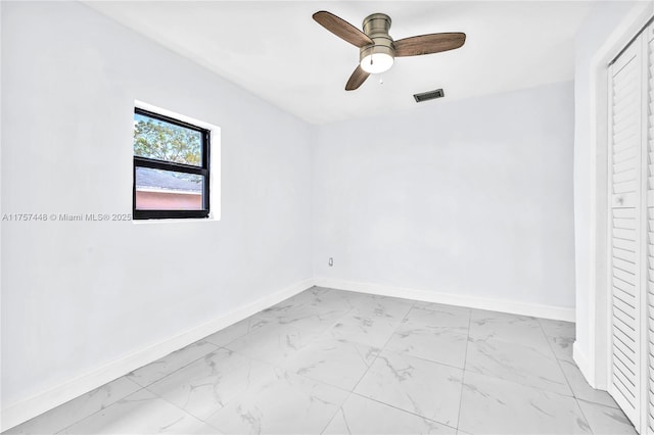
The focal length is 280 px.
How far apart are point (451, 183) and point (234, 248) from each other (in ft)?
8.52

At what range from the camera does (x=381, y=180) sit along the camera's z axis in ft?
12.4

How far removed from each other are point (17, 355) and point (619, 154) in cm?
351

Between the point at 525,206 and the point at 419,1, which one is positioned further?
the point at 525,206

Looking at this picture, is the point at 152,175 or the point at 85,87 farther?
the point at 152,175

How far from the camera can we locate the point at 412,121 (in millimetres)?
3572

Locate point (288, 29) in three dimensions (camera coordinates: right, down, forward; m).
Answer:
(-0.28, -1.36, 2.02)

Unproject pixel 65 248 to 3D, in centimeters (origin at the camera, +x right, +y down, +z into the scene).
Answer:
(-158, 19, 169)

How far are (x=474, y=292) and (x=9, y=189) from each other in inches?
157

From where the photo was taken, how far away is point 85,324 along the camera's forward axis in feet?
5.81

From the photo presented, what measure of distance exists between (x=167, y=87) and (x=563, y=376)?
361 cm

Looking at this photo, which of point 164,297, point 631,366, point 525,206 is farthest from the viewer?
point 525,206

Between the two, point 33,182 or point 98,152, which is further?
point 98,152

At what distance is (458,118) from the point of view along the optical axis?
3.32 meters

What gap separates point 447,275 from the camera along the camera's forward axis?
3389 mm

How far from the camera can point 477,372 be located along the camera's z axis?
196 cm

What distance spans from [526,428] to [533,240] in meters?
2.10

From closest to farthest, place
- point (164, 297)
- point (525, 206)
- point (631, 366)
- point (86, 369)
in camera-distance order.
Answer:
point (631, 366) → point (86, 369) → point (164, 297) → point (525, 206)

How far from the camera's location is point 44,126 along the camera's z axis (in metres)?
1.61

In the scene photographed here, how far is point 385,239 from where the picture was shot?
3.75 metres

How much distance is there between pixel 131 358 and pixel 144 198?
1.19 m

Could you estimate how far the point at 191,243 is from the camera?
244 centimetres

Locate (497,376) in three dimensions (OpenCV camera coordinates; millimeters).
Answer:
(1164, 1087, 1910)
